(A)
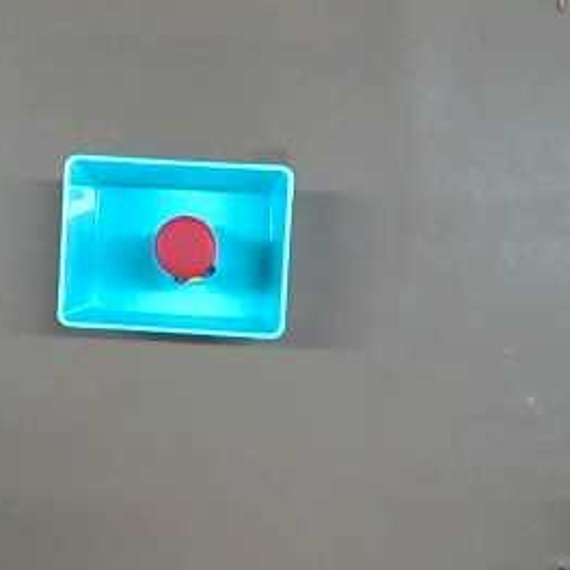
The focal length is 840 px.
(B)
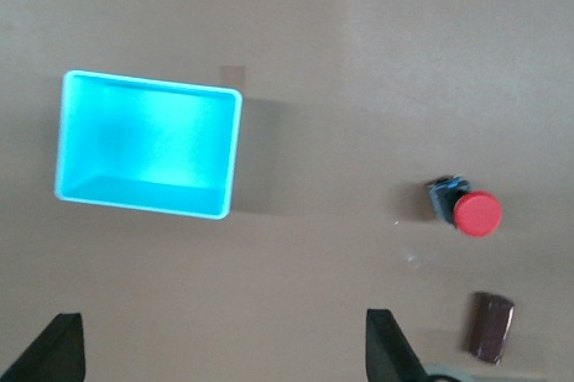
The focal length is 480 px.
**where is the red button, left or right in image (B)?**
right

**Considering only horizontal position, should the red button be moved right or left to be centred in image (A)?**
right

